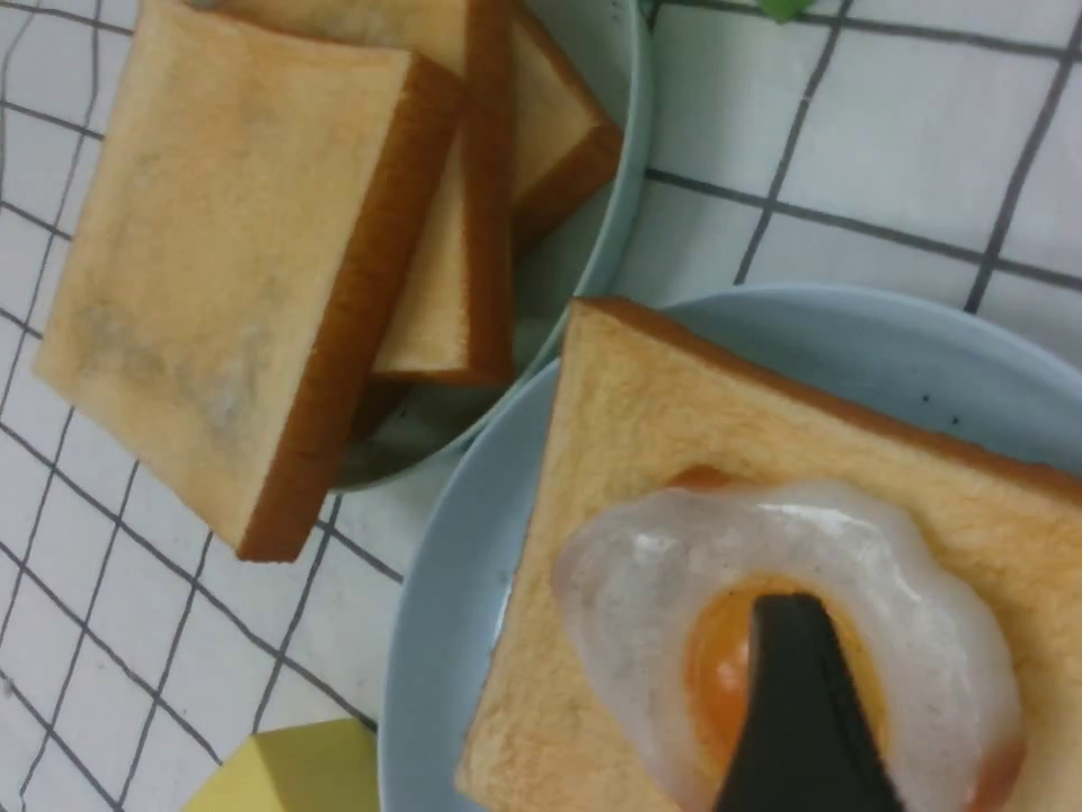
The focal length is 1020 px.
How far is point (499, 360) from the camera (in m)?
0.229
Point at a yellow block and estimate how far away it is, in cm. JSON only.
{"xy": [303, 768], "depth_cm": 25.2}
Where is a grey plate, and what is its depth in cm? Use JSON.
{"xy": [885, 347], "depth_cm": 19.3}
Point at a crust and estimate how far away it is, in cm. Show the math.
Position in the image: (424, 125)
Edges: (269, 560), (444, 70)
Size in pixels = sqrt((444 - 269)^2 + (560 - 70)^2) = 520 px
Physical size ≈ 11.6 cm
Distance = focal length * physical size / size in pixels = 1020 * 11.6 / 520 = 22.8 cm
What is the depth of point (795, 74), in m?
0.223
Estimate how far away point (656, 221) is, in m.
0.239
